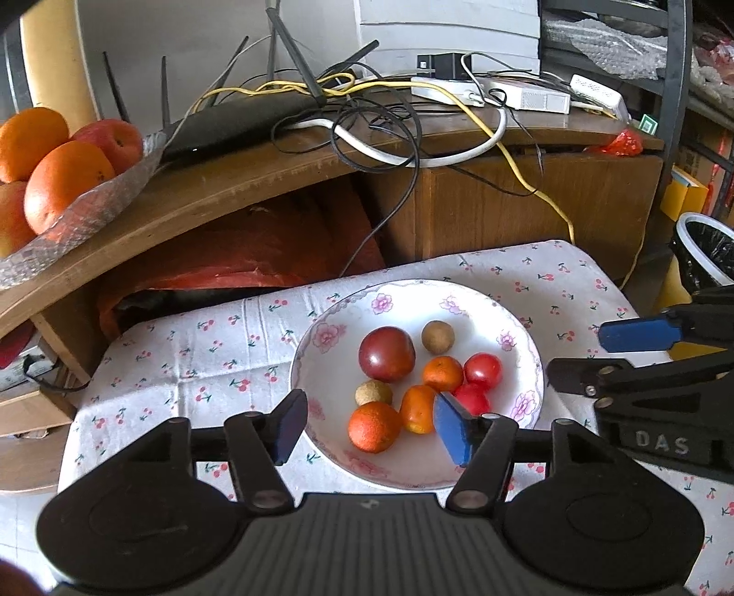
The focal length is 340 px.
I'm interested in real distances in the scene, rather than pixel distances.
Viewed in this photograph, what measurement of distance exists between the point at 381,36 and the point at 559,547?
647 millimetres

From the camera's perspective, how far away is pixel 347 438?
223mm

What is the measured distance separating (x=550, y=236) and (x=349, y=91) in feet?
0.972

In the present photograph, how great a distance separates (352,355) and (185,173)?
0.775 feet

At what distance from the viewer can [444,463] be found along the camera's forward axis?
20.5cm

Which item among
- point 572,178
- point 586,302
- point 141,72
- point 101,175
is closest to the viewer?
point 101,175

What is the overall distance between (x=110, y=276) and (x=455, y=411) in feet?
1.299

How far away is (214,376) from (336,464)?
6.02 inches

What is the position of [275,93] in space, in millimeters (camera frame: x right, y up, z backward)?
(-121, 291, -362)

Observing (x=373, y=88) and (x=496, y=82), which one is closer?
(x=373, y=88)

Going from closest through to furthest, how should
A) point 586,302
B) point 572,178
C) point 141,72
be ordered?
point 586,302 < point 572,178 < point 141,72

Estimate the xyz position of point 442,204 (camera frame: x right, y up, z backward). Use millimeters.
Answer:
(72, 111, -315)

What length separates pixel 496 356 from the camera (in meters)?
0.260

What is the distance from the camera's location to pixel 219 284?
0.318 metres

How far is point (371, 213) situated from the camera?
48.8 centimetres

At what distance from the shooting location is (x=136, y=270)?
316mm

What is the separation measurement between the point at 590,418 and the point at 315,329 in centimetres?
23.3

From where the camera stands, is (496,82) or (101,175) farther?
(496,82)

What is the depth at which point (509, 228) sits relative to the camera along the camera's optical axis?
1.164ft

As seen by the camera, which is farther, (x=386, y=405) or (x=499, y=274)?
(x=499, y=274)

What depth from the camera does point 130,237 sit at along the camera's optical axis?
0.203 meters

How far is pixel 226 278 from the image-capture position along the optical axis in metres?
0.318

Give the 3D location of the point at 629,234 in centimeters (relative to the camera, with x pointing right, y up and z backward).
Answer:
(42.6, 13.6, -42.8)
